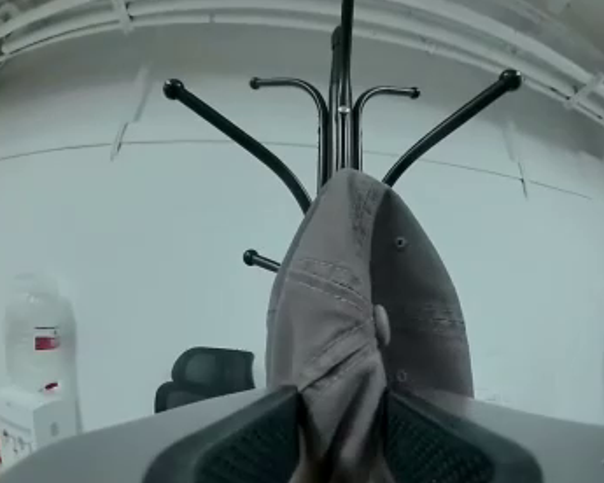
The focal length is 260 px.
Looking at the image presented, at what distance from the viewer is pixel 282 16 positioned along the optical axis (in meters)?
1.22

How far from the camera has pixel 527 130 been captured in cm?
159.6

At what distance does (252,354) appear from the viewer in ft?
3.16

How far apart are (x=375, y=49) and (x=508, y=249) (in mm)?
1707

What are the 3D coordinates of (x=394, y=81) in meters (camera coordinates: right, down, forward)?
(0.615, -1.129, 1.625)

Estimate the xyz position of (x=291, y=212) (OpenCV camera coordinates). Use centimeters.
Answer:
(-5.4, -14.4, 131.9)

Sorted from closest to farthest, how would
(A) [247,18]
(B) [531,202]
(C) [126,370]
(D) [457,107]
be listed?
(C) [126,370], (A) [247,18], (B) [531,202], (D) [457,107]

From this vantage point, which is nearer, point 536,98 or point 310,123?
point 310,123

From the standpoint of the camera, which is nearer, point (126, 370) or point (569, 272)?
point (126, 370)

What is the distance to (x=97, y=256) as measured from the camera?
1.22 meters

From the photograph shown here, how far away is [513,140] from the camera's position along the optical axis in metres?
1.55

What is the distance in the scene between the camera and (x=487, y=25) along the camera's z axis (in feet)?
3.38

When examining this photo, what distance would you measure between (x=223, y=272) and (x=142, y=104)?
1.23 m

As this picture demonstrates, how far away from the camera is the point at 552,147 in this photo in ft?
5.14

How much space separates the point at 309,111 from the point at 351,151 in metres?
1.38

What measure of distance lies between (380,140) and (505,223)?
0.92 meters

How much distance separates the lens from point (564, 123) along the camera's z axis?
5.509 feet

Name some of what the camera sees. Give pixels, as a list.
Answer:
- cap [351, 336]
